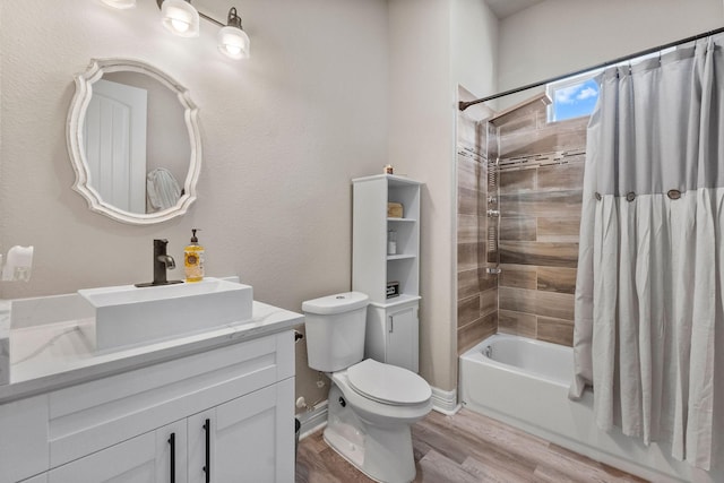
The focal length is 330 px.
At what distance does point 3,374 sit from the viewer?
0.70m

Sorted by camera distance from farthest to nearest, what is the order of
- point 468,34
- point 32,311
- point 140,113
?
point 468,34
point 140,113
point 32,311

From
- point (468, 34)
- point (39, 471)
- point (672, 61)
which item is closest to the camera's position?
point (39, 471)

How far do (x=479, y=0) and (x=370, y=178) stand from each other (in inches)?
66.2

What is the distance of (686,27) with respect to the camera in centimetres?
203

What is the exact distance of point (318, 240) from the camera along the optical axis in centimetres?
203

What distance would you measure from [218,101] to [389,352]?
1695 mm

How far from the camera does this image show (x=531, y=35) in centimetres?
263

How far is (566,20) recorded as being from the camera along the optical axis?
2465 millimetres

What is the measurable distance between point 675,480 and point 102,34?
3170 millimetres

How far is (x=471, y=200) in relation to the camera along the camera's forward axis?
7.98 ft

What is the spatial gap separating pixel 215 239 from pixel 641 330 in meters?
2.14

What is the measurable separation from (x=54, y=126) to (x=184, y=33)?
0.61 metres

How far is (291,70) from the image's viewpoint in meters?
1.86

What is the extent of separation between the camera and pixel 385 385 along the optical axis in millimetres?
1661

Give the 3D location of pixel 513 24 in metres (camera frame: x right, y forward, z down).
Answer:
(1.25, 2.72, -1.79)

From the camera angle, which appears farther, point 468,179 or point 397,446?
point 468,179

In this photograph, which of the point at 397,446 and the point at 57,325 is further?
the point at 397,446

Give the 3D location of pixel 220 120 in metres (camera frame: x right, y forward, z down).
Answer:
(-0.68, 1.57, -0.58)

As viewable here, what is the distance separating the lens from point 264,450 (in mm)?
1174

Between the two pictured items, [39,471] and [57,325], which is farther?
[57,325]

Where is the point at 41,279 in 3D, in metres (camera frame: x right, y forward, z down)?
(-1.11, 1.14, 0.13)

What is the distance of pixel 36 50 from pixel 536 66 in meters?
3.00
